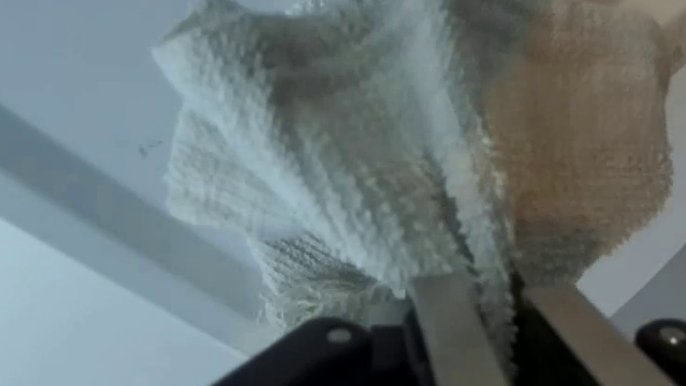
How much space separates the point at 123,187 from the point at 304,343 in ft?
0.581

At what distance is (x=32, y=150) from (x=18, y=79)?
28 millimetres

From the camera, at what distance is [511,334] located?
0.138 meters

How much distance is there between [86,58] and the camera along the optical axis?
0.240 metres

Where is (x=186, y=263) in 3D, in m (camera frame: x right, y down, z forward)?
(-0.067, 0.030, 0.289)

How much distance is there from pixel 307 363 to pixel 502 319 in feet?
0.155

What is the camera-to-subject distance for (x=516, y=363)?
0.137m

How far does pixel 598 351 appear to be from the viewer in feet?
0.360

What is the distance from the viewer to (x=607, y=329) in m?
0.119

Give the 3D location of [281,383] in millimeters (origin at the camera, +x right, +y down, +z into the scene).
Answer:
(-9, 29, 103)

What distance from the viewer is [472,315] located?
121mm

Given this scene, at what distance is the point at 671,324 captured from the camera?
12.6 centimetres

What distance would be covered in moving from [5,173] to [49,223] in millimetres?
26

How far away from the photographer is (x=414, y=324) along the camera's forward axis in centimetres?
12.1

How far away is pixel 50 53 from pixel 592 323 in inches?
7.88

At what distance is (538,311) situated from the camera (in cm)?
13.2

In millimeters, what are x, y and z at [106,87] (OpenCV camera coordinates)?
(-86, -39, 247)
